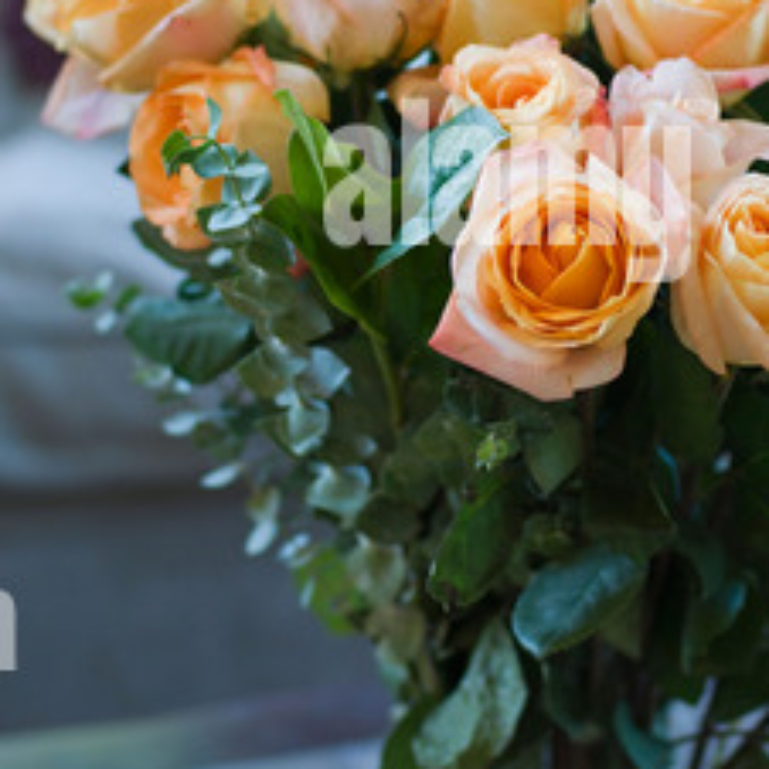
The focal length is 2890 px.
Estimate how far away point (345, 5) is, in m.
0.940
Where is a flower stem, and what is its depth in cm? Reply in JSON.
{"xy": [760, 726], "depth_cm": 105.2}
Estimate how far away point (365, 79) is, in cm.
97.8
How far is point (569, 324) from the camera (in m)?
0.842
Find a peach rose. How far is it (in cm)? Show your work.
Pixel: (549, 273)
Edges: (518, 386), (586, 161)
Apparent span = √((586 − 518)² + (386 − 161)²) = 235 px
True span ≈ 6.8 cm
Distance from the camera = focal length × true span ÷ apparent span = 2890 × 6.8 ÷ 235 = 83.6 cm
